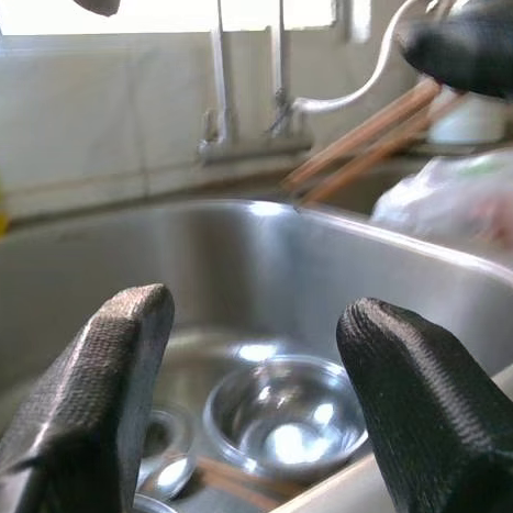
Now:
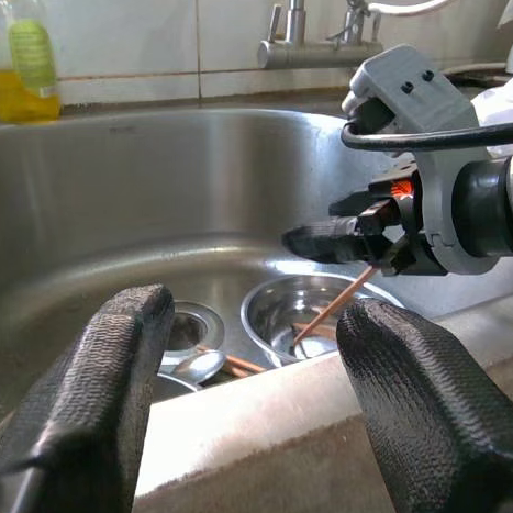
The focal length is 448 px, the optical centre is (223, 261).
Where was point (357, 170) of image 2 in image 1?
[303, 254]
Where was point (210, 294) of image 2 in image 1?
[174, 393]
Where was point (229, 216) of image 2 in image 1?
[185, 307]
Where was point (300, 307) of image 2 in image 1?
[265, 396]
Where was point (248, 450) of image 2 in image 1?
out of view
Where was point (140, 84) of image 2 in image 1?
[86, 190]
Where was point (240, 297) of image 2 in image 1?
[204, 393]
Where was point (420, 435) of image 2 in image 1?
on the gripper
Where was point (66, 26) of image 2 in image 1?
[9, 146]
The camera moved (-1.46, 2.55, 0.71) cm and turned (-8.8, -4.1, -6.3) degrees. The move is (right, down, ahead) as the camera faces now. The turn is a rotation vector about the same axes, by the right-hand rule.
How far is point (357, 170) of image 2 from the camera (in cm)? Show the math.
Match in image 1: (303, 254)
Lens distortion: small
Without the rotation = (303, 254) rotated by (8.8, 4.1, 6.3) degrees = (342, 195)
Disparity in y = 195 - 170 = 25 px
Pixels from centre = 195 - 261 = -66 px
Depth = (focal length * move down - pixels from centre * move ahead) / disparity = (448 * 2.55 - (-66) * 0.71) / 25 = (1142.4 - (-46.86)) / 25 = 1189.26 / 25 = 47.6 cm
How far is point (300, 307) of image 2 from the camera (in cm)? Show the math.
Match in image 1: (265, 396)
Lens distortion: small
Without the rotation = (265, 396) rotated by (8.8, 4.1, 6.3) degrees = (285, 330)
Disparity in y = 330 - 307 = 23 px
Pixels from centre = 330 - 261 = 69 px
Depth = (focal length * move down - pixels from centre * move ahead) / disparity = (448 * 2.55 - 69 * 0.71) / 23 = (1142.4 - 48.99) / 23 = 1093.41 / 23 = 47.5 cm
